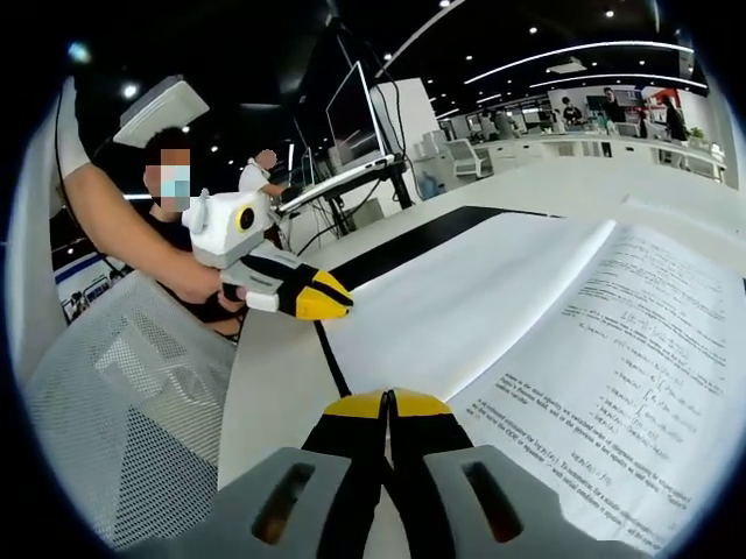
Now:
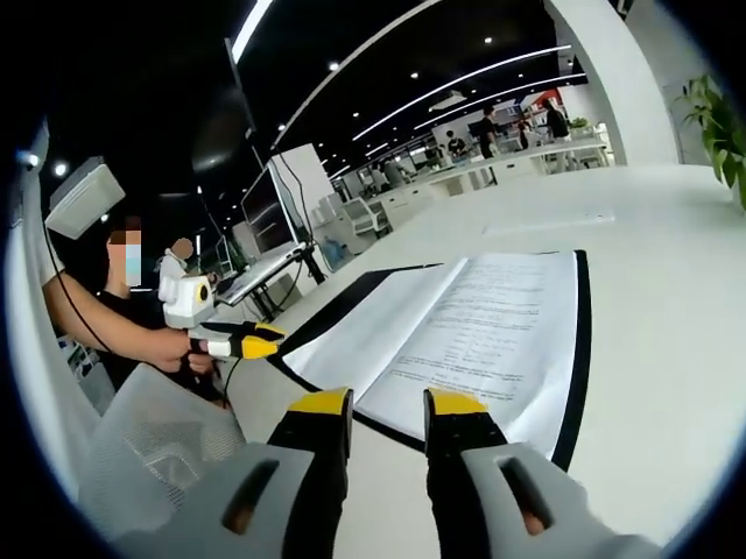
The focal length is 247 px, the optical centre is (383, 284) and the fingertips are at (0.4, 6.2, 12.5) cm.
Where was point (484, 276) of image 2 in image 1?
[650, 260]
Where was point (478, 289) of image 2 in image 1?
[647, 279]
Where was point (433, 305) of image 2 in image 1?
[573, 280]
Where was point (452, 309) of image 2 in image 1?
[612, 301]
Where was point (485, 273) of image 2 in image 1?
[650, 255]
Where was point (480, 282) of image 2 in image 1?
[647, 268]
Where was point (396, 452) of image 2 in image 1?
out of view
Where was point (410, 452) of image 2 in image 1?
out of view
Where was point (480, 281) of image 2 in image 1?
[647, 266]
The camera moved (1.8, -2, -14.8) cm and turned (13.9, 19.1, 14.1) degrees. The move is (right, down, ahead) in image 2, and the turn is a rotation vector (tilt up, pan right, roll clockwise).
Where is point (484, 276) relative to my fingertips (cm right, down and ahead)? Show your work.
Match in image 1: (650, 260)
Lens distortion: too large to triangulate
Estimated depth ≈ 31.9 cm
Right of the camera ≈ 13.8 cm
Down from the camera ≈ -1.1 cm
From the fingertips = (right, down, depth) - fingertips = (13.8, -1.1, 31.9) - (0.4, 6.2, 12.5) = (13.4, -7.3, 19.4) cm
Would closing now pinch that exact spot? no
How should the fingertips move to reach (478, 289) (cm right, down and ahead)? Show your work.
Match in image 1: (647, 279)
Lens distortion: too large to triangulate
Estimated depth ≈ 29.9 cm
Right of the camera ≈ 12.1 cm
Down from the camera ≈ 0.6 cm
From the fingertips = (right, down, depth) - fingertips = (12.1, 0.6, 29.9) - (0.4, 6.2, 12.5) = (11.7, -5.6, 17.4) cm
Would closing now pinch that exact spot? no
